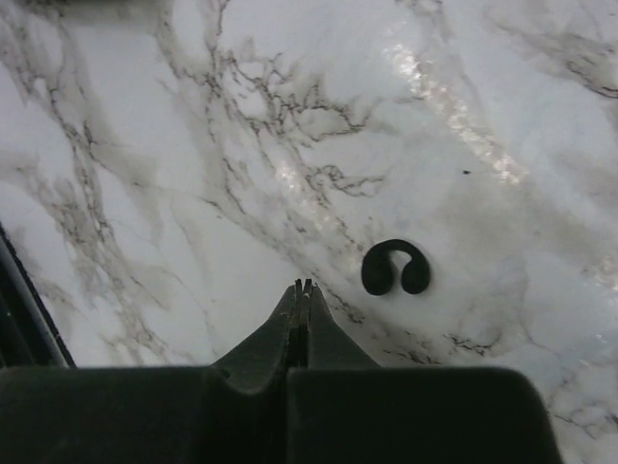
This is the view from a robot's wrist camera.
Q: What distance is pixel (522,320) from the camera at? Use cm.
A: I'd say 15.1 cm.
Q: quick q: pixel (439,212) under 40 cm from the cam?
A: Yep
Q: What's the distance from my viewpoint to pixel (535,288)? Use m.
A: 0.149 m from the camera.
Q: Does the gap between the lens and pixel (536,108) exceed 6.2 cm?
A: Yep
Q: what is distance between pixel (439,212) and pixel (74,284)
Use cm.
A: 22.0 cm or so.
